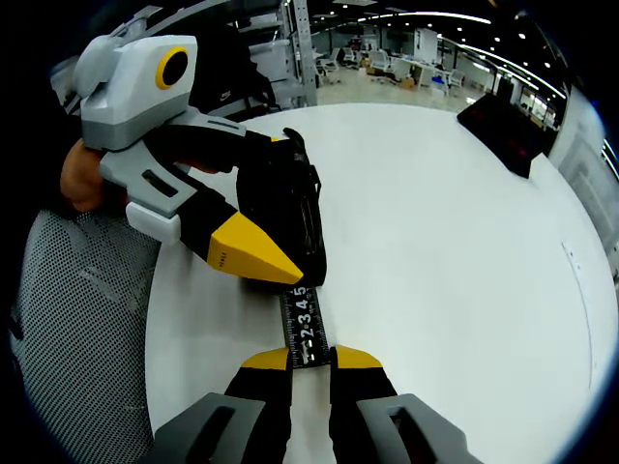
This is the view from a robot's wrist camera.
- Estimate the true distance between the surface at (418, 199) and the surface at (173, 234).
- Close to 21.9 cm.
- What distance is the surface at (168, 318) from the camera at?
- 14.7 cm.
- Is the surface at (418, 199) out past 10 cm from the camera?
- yes
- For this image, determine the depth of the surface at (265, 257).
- The depth is 10.2 cm.
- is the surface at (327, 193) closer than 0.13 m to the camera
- no
